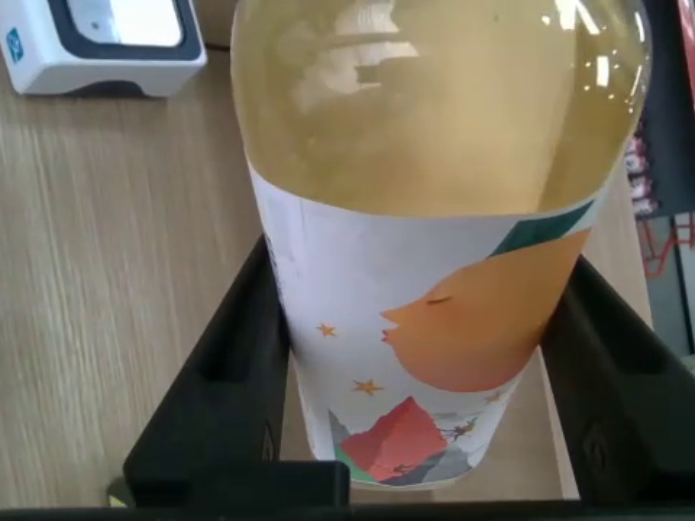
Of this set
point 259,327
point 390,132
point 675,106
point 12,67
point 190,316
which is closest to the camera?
point 390,132

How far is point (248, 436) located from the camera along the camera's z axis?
7.1cm

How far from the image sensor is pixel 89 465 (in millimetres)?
307

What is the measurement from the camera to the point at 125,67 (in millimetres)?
313

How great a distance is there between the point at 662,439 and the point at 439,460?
0.062 meters

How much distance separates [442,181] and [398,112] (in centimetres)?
1.1

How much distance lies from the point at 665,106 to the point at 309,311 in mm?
2007

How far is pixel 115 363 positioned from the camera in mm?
327

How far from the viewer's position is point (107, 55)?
299 millimetres

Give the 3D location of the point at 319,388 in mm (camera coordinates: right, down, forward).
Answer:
(-6, 28, 105)

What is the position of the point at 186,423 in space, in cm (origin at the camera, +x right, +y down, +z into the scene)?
(-2.4, 2.5, 7.3)

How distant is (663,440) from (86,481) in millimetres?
339

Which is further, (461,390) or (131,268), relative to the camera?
(131,268)

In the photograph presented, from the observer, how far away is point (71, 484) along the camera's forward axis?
0.299m

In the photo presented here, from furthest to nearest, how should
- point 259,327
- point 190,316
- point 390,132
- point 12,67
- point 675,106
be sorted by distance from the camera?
point 675,106 > point 190,316 > point 12,67 > point 259,327 > point 390,132

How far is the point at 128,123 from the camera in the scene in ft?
1.172

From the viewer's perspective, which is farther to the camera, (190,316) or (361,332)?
(190,316)

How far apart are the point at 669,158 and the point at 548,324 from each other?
1.963 m

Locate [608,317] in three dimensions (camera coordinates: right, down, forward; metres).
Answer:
(0.050, 0.011, 0.087)

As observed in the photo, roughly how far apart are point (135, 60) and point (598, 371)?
0.330m

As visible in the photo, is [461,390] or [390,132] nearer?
[390,132]

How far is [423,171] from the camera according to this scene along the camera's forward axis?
65 mm

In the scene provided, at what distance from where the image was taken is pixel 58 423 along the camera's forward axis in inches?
11.75
